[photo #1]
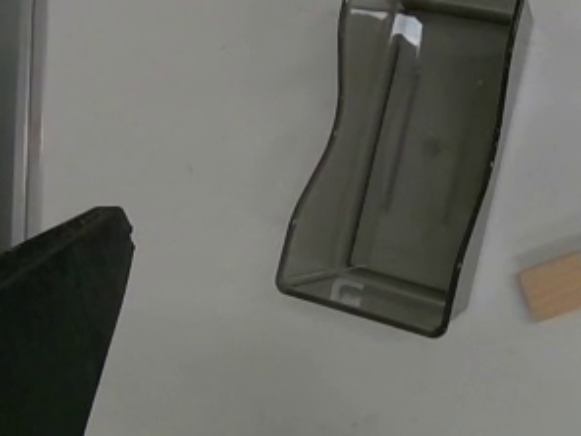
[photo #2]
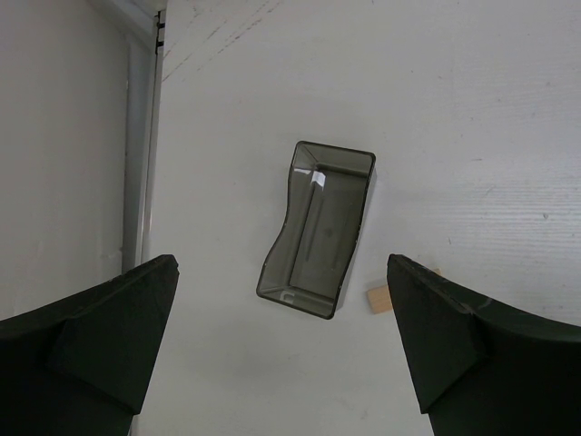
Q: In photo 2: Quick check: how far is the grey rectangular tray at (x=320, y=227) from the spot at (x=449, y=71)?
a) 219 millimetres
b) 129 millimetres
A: a) 219 millimetres
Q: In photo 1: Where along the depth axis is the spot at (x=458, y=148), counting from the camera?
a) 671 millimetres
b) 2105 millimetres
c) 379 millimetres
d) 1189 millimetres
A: c) 379 millimetres
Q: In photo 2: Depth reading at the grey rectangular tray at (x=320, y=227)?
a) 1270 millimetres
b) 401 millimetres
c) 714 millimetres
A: b) 401 millimetres
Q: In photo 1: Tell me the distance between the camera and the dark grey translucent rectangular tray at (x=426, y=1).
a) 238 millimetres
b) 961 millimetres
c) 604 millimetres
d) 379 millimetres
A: d) 379 millimetres
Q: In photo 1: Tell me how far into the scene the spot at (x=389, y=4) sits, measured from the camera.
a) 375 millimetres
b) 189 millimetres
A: a) 375 millimetres
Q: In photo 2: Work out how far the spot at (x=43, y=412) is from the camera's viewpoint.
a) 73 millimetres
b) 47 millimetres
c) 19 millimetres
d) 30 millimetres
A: a) 73 millimetres
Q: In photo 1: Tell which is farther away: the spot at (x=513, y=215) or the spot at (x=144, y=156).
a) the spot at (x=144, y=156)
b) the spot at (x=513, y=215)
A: a) the spot at (x=144, y=156)
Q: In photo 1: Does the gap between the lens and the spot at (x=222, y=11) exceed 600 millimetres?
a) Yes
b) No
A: b) No
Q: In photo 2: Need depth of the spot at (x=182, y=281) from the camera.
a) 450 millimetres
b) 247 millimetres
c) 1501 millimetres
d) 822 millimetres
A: a) 450 millimetres
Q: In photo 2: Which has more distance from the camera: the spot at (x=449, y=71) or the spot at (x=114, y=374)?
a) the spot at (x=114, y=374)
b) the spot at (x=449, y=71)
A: b) the spot at (x=449, y=71)
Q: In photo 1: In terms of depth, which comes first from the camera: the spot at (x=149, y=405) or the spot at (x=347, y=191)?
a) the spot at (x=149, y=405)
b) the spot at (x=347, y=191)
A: b) the spot at (x=347, y=191)
